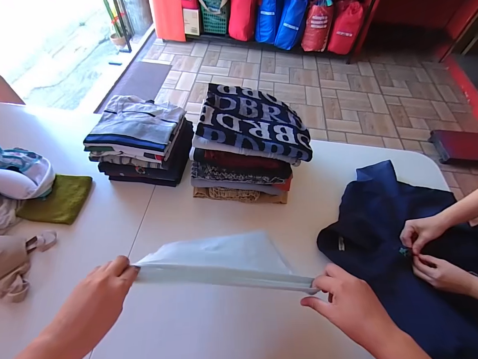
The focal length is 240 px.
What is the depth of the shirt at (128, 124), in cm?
65.0
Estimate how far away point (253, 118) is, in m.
0.579
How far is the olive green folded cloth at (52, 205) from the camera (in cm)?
65.1
